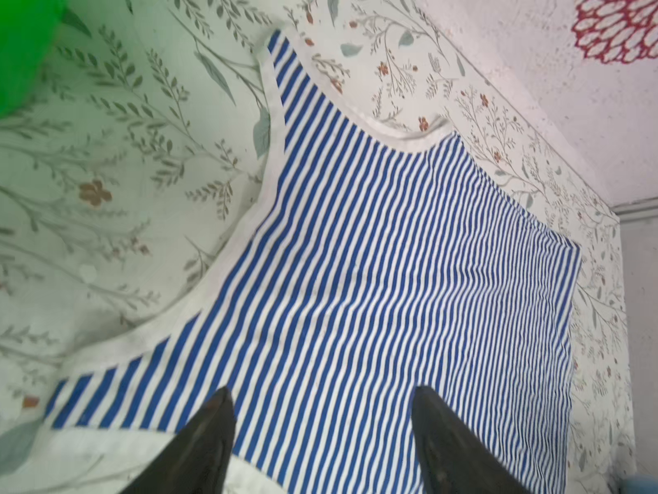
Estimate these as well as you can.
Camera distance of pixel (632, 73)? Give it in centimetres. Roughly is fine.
roughly 39cm
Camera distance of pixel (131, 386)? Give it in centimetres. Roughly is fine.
roughly 15cm
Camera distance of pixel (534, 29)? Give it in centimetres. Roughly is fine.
roughly 36cm
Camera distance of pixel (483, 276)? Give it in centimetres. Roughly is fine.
roughly 32cm
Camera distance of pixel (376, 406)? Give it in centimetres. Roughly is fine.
roughly 23cm
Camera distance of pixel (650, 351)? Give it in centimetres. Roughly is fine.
roughly 56cm
